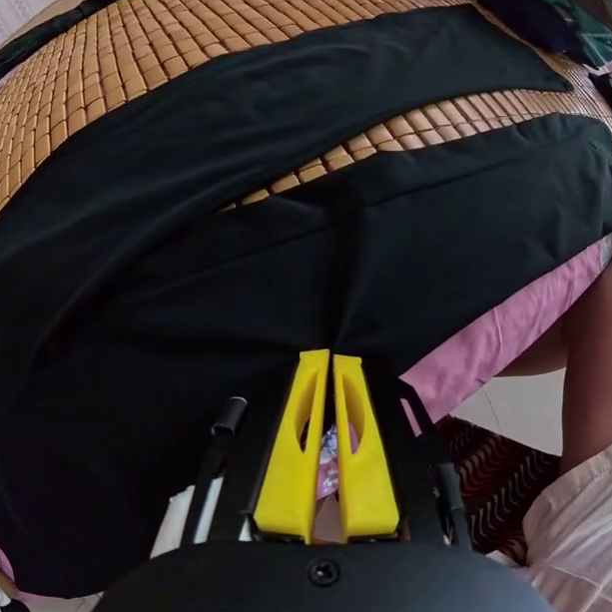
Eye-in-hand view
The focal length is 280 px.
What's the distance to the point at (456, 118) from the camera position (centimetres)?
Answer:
28.8 centimetres
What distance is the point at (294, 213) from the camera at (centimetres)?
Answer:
23.9 centimetres
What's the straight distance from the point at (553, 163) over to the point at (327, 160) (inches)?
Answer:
12.9 inches
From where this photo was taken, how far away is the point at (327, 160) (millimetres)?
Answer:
265 millimetres
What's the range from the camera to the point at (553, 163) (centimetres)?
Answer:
27.5 centimetres
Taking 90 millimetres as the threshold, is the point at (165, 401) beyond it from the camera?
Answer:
yes
